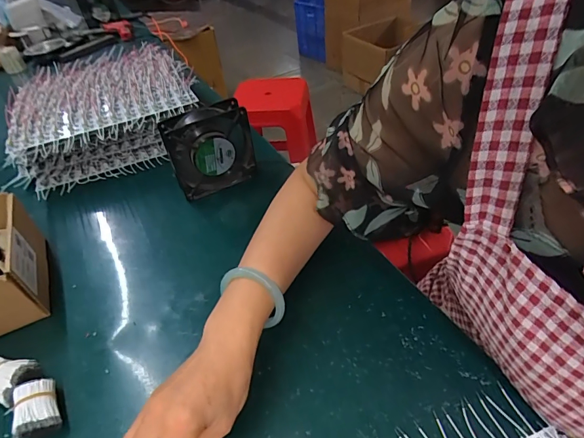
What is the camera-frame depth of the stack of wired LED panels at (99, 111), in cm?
72.6
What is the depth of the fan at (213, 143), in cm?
56.0
